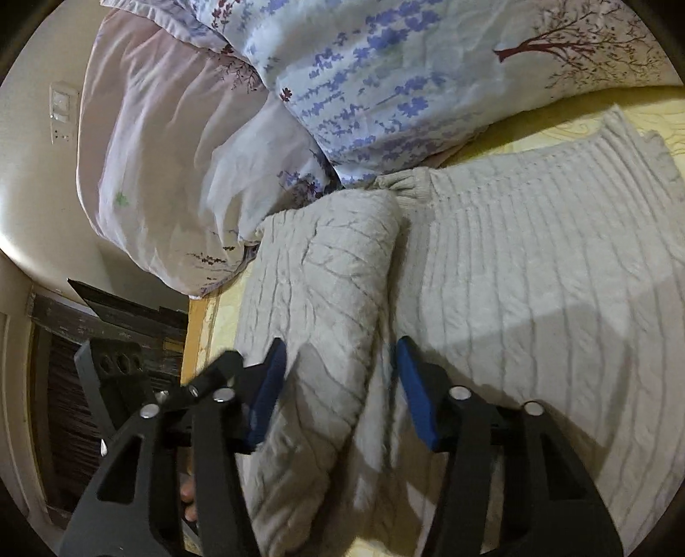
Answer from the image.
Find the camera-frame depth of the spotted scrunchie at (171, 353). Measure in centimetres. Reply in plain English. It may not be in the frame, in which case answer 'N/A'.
N/A
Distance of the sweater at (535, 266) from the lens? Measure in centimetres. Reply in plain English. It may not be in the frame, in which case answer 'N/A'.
Maybe 9.2 cm.
